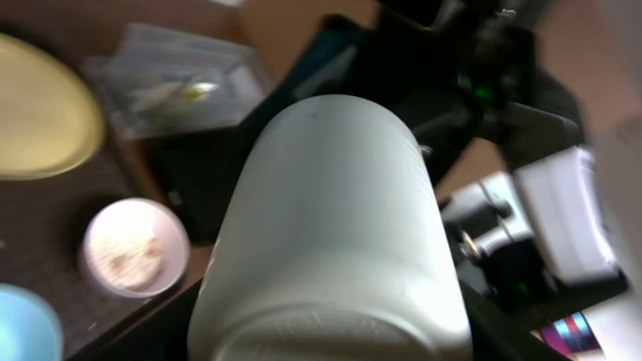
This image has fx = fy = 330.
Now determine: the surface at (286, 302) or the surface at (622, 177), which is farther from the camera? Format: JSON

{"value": "surface at (622, 177)"}

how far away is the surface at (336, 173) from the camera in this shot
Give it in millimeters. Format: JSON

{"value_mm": 81}

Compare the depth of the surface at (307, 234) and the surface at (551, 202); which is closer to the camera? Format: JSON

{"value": "surface at (307, 234)"}

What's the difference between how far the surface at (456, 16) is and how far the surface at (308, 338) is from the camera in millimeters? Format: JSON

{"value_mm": 77}

